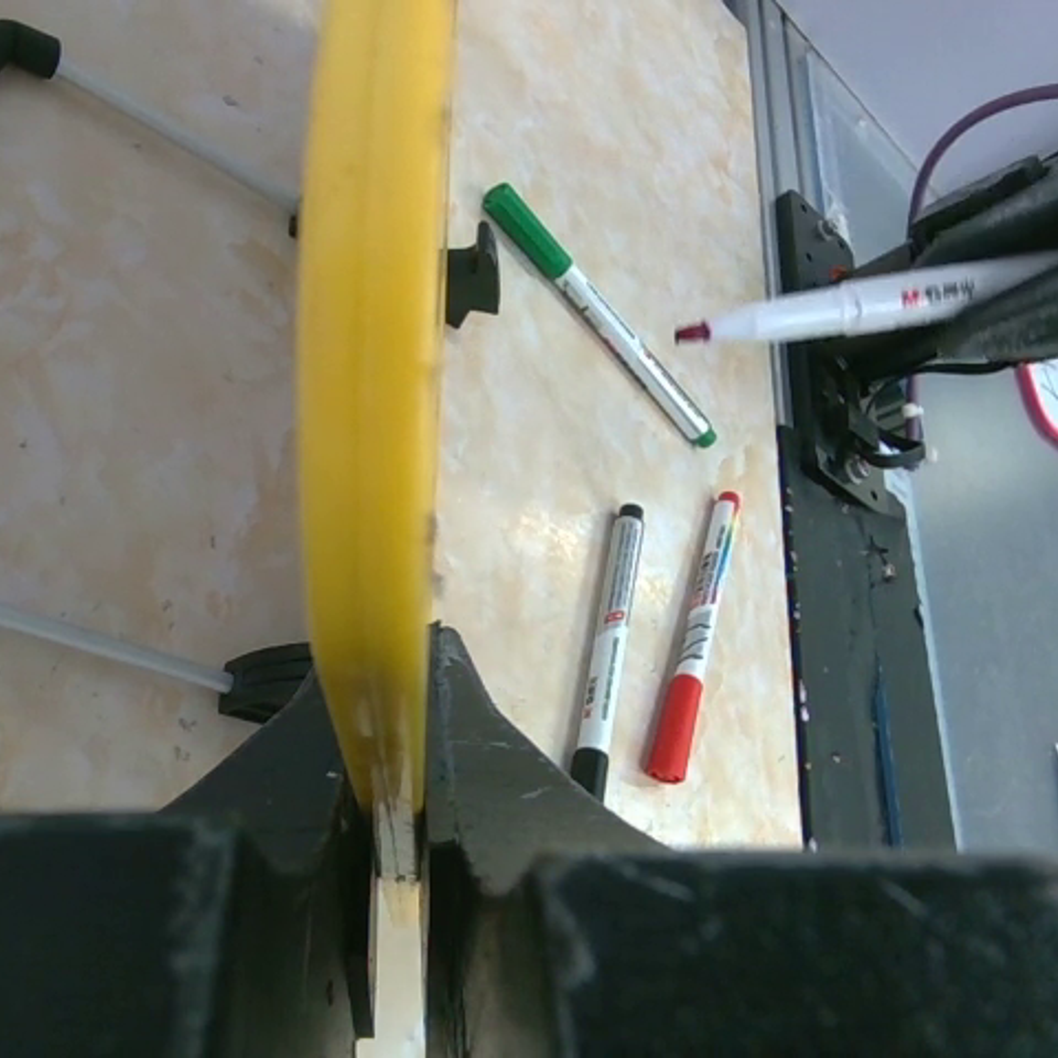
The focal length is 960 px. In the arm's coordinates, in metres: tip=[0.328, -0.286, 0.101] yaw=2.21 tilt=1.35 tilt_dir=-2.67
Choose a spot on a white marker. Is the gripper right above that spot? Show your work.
White marker: at (907, 298)
Where the gripper would land: (162, 748)
Offset right in the picture ≈ 0.085 m
Offset up in the picture ≈ 0.073 m
Picture right, in the arm's axes = (cos(yaw), sin(yaw)) = (cos(2.21), sin(2.21)) = (-0.597, 0.803)
Picture up, in the arm's axes = (-sin(yaw), cos(yaw)) = (-0.803, -0.597)
Move = offset right × picture right + offset up × picture up = 0.085 × (-0.597, 0.803) + 0.073 × (-0.803, -0.597) = (-0.109, 0.025) m
New position = tip + move = (0.328, -0.286) + (-0.109, 0.025) = (0.219, -0.261) m
Distance to move = √((-0.109)² + 0.025²) = 0.112 m
Lined up (within 0.02 m)? 0.112 ≥ 0.02, so no
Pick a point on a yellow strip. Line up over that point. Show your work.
Yellow strip: at (369, 303)
Where the gripper would land: (162, 748)
Offset right in the picture ≈ -0.055 m (measured parallel to the ground, though from here the point appears right of the landing spot)
Offset up in the picture ≈ -0.005 m (measured parallel to the ground, though from here the point appears above the landing spot)
Picture right, in the arm's axes = (cos(yaw), sin(yaw)) = (cos(2.21), sin(2.21)) = (-0.597, 0.803)
Picture up, in the arm's axes = (-sin(yaw), cos(yaw)) = (-0.803, -0.597)
Move = offset right × picture right + offset up × picture up = -0.055 × (-0.597, 0.803) + (-0.005) × (-0.803, -0.597) = (0.037, -0.041) m
New position = tip + move = (0.328, -0.286) + (0.037, -0.041) = (0.365, -0.327) m
Distance to move = √(0.037² + (-0.041)²) = 0.055 m
Lined up already (within 0.02 m)? 0.055 ≥ 0.02, so no
